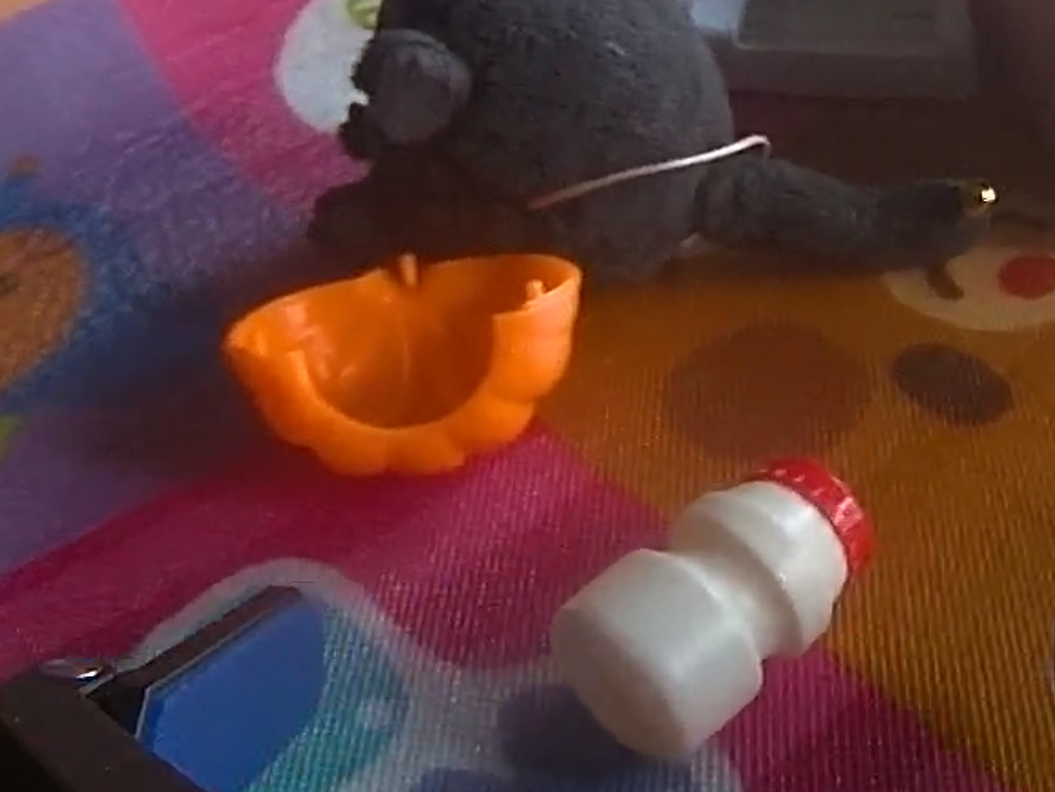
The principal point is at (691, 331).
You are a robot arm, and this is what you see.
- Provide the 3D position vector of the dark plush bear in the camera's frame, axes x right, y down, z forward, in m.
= -0.024, -0.040, 0.202
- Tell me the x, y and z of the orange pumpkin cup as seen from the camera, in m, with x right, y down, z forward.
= -0.049, 0.008, 0.201
